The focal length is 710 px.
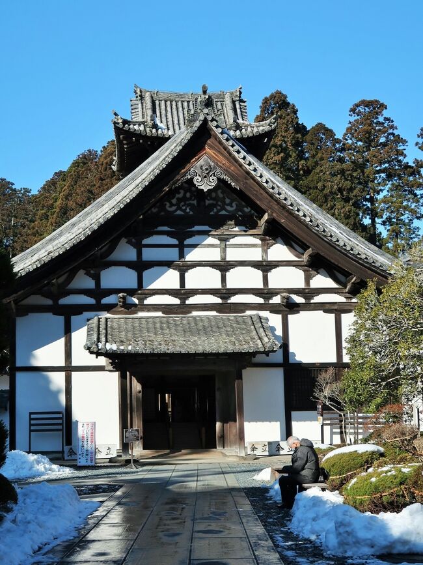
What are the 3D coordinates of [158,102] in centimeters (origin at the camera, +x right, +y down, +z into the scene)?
(-204, -691, 2731)

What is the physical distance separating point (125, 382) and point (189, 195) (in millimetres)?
5251

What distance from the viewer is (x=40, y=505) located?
30.1 ft

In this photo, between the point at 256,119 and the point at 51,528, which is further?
the point at 256,119

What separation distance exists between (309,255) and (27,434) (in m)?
8.27

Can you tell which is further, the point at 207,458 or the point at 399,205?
the point at 399,205

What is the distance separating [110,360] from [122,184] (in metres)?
7.70

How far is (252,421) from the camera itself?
17703mm

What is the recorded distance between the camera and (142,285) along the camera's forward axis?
1805cm

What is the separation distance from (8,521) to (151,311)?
33.4ft

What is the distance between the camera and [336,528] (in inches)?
290

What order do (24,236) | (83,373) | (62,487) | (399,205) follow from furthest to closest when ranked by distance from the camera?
(24,236)
(399,205)
(83,373)
(62,487)

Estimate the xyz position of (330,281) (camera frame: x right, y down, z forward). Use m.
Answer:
(3.13, -0.03, 18.58)

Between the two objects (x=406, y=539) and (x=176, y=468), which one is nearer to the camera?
(x=406, y=539)

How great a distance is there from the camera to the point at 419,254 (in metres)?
13.9

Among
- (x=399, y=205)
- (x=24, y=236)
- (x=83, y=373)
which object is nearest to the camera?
(x=83, y=373)

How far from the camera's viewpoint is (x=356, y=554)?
7.08 meters

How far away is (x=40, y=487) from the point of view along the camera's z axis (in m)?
9.95

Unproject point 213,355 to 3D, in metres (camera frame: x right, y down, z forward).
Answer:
(0.05, 1.72, 16.77)

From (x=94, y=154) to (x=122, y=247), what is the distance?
36.5m

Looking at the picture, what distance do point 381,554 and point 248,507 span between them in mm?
3413

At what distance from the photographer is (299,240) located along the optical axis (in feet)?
60.6

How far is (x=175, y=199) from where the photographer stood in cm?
1862
